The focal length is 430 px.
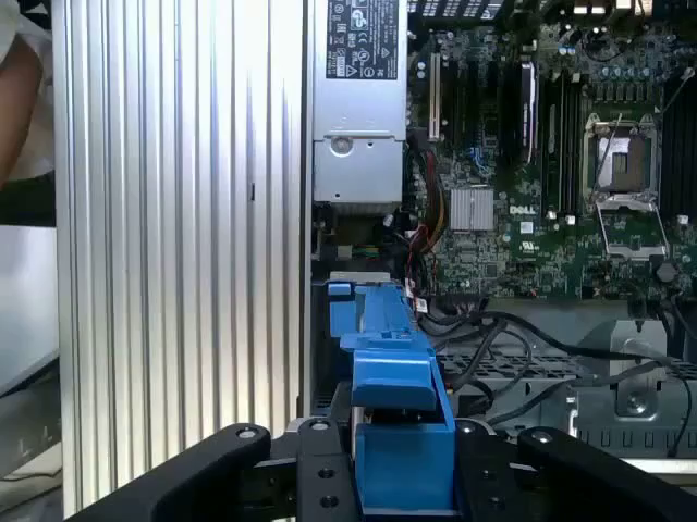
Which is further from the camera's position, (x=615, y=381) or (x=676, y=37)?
(x=676, y=37)

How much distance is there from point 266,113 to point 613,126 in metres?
0.367

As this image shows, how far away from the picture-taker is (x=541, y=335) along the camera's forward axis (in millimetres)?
458

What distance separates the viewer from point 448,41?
17.38 inches

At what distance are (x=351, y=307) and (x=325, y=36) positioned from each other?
7.60 inches

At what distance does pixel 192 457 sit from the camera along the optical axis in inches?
3.92

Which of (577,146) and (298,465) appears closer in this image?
(298,465)

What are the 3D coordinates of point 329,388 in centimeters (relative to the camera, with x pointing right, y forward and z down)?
(-1.7, 39.4, 11.1)

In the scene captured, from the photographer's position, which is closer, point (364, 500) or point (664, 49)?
point (364, 500)

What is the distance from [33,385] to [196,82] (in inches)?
15.88

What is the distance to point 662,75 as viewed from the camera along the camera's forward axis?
44.7cm

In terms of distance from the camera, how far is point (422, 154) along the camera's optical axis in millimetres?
381

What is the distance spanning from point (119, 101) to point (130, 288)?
0.667 ft

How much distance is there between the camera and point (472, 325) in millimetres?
459

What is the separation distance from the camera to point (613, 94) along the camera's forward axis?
1.463 feet

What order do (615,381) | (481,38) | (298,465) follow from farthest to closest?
(481,38)
(615,381)
(298,465)

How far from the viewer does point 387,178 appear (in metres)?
0.305

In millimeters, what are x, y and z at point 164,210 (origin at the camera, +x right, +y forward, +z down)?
(-198, 465, -61)

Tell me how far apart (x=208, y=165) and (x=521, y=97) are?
31.9 centimetres

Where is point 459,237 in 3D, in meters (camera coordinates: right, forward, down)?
(0.116, 0.451, -0.031)

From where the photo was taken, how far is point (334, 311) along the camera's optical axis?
31.9 centimetres

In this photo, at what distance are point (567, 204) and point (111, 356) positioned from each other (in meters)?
0.513

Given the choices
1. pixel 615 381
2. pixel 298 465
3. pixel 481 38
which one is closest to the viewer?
pixel 298 465
